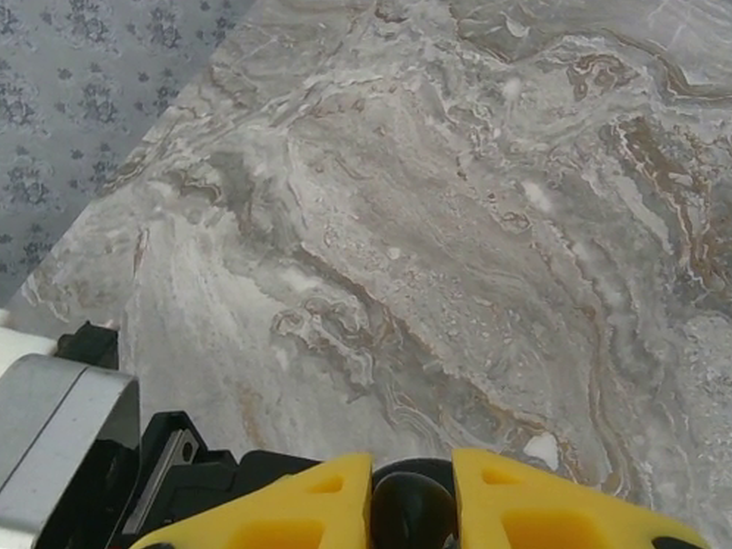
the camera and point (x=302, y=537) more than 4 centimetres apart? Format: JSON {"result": true}
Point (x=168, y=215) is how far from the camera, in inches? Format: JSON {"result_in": 22.3}
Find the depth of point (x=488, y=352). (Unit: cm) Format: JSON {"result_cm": 37.6}
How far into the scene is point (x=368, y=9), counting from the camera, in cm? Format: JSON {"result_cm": 59.0}
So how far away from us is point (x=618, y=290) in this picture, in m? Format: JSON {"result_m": 0.359}
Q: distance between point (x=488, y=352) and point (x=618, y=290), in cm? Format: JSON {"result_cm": 9.2}
